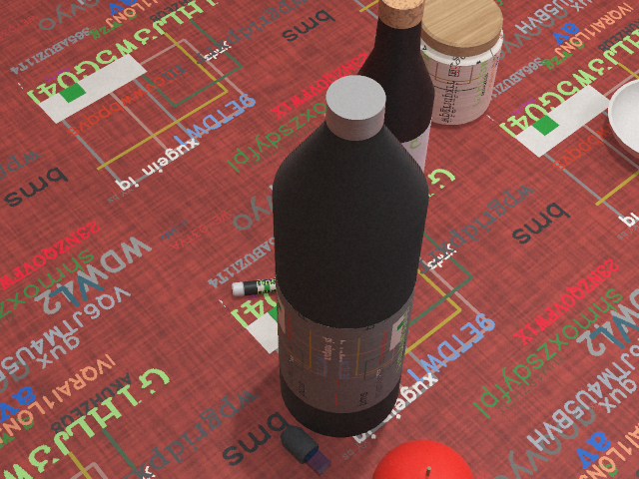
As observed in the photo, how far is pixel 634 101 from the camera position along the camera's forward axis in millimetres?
943

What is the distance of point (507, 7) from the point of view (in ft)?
3.360

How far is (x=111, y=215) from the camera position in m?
0.882

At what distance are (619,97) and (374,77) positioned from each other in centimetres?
28.8

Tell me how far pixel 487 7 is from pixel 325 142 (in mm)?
376

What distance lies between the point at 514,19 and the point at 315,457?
0.482 meters

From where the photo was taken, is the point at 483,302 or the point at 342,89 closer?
the point at 342,89

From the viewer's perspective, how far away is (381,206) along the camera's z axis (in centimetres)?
57.2

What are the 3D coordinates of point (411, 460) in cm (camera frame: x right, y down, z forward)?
(5.9, 14.2, 69.7)

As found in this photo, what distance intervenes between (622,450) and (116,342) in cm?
37.8

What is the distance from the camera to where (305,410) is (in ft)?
2.479

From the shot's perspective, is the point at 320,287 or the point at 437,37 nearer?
the point at 320,287

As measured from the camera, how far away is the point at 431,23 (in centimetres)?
87.2

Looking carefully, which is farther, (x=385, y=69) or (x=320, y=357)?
(x=385, y=69)

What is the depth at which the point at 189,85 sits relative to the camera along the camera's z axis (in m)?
0.964

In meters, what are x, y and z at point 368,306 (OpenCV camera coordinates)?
(0.029, 0.039, 0.628)

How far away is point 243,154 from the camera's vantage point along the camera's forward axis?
36.22 inches
